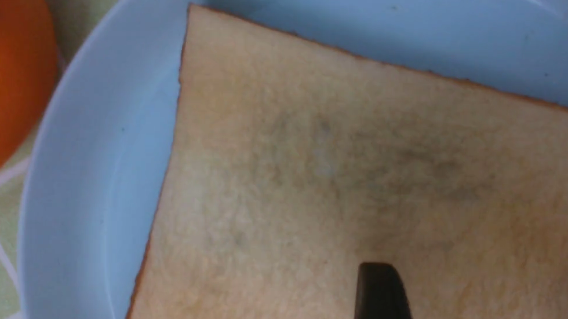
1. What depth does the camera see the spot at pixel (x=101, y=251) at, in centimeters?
About 15.0cm
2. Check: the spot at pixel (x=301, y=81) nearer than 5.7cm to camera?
No
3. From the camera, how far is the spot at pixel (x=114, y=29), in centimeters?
About 12.7cm
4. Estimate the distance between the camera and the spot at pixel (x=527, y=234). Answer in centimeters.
About 11.7cm
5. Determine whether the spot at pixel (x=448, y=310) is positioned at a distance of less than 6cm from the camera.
No
